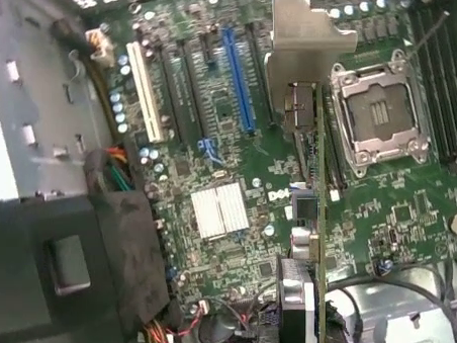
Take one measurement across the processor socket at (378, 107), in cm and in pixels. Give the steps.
Real size: about 8.2 cm
Opposite edges: (370, 67), (388, 158)
Size in pixels = sqrt((388 - 370)^2 + (158 - 67)^2) = 93 px
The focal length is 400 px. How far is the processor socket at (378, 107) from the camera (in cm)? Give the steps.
Depth = focal length * real size / size in pixels = 400 * 8.2 / 93 = 35.3 cm
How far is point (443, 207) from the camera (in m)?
0.359
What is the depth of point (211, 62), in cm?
35.0
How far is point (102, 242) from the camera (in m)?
0.243
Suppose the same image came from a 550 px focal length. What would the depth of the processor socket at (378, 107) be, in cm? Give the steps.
Depth = focal length * real size / size in pixels = 550 * 8.2 / 93 = 48.5 cm
